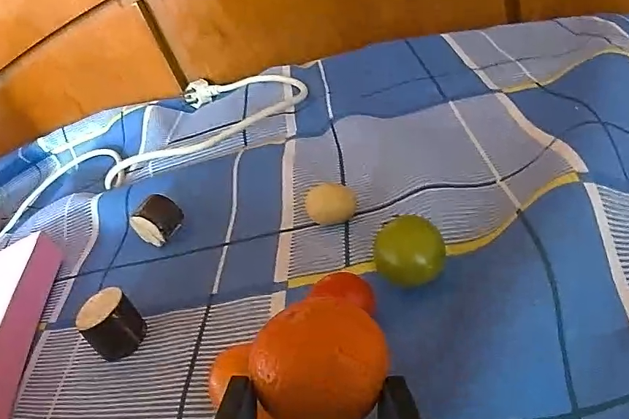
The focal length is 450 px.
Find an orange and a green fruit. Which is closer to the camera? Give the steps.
Orange: at (319, 359), depth ≈ 10.7 cm
Green fruit: at (408, 247), depth ≈ 19.4 cm
Depths: 10.7 < 19.4
Closer to the camera: orange
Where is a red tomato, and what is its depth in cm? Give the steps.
Pixel: (352, 283)
Endpoints: (318, 281), (375, 299)
Span in pixels = sqrt((375 - 318)^2 + (299 - 281)^2) = 60 px
Actual span ≈ 2.6 cm
Distance = focal length * actual span / span in pixels = 450 * 2.6 / 60 = 19.5 cm
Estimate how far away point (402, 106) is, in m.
0.33
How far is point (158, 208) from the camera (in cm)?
29.0
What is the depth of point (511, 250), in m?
0.19
